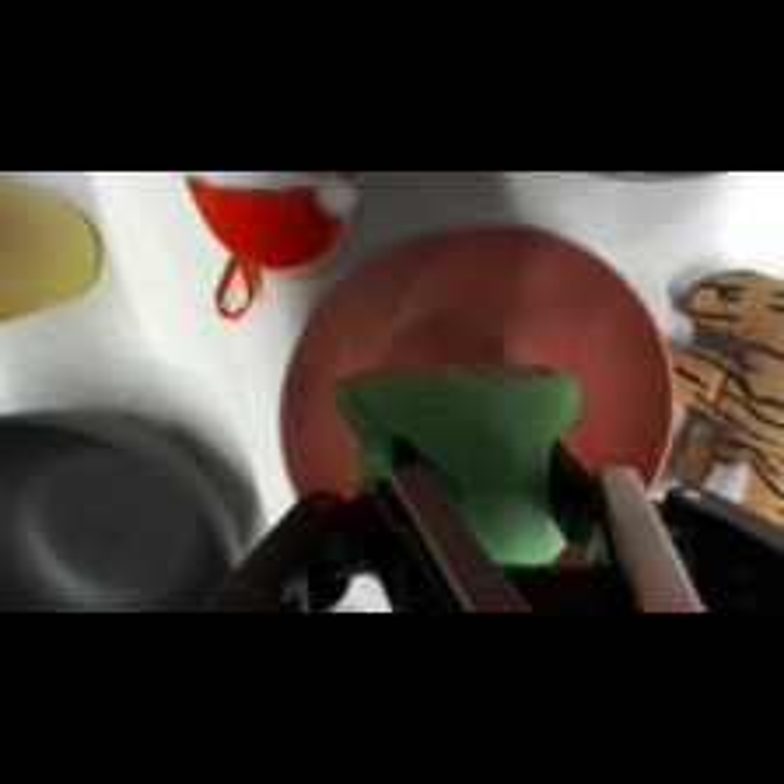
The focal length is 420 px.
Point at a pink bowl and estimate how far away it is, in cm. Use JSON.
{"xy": [474, 295], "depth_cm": 22.0}
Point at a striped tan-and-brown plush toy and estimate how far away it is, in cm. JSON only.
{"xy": [740, 390], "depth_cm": 20.5}
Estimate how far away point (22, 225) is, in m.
0.162
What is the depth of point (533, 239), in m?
0.170
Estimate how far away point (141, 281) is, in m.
0.224
